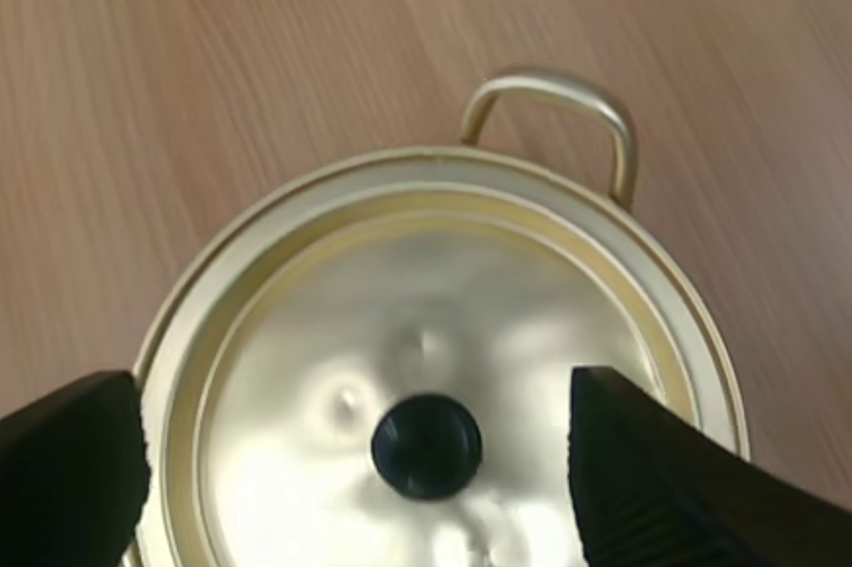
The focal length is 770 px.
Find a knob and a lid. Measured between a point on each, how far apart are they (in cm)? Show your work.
Knob: pixel (425, 448), depth ≈ 18.2 cm
Lid: pixel (387, 326), depth ≈ 22.1 cm
Difference across the image ≈ 2.6 cm
Depth difference = 22.1 - 18.2 = 3.9 cm
Straight-line distance = sqrt(difference across the image^2 + depth difference^2) = sqrt(2.6^2 + 3.9^2) = 4.7 cm
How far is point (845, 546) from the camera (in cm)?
6.3
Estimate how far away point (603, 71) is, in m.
0.313
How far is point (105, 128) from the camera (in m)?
0.326
